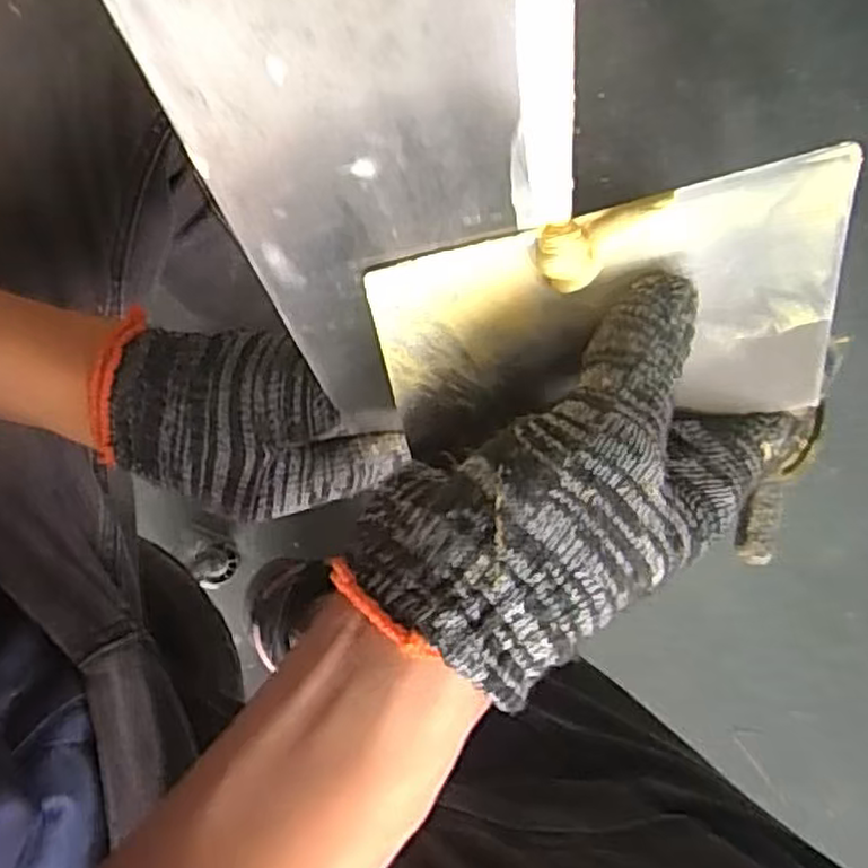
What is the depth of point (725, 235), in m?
0.233
